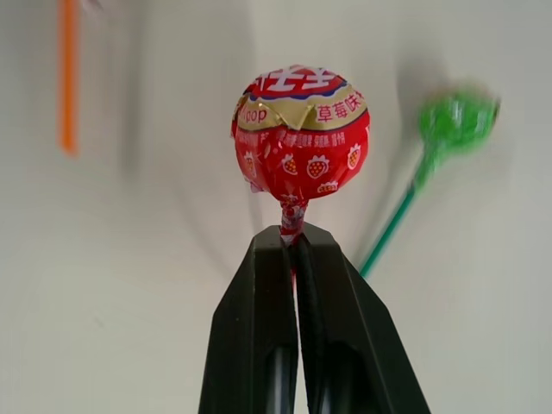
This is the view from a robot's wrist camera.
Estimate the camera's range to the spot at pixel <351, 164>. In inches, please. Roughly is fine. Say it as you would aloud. three inches
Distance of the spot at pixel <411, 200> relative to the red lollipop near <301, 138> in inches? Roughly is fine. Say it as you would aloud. four inches
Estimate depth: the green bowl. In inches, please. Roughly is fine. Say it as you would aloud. not in view
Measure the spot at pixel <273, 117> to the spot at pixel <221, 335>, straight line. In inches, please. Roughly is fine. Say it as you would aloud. two inches
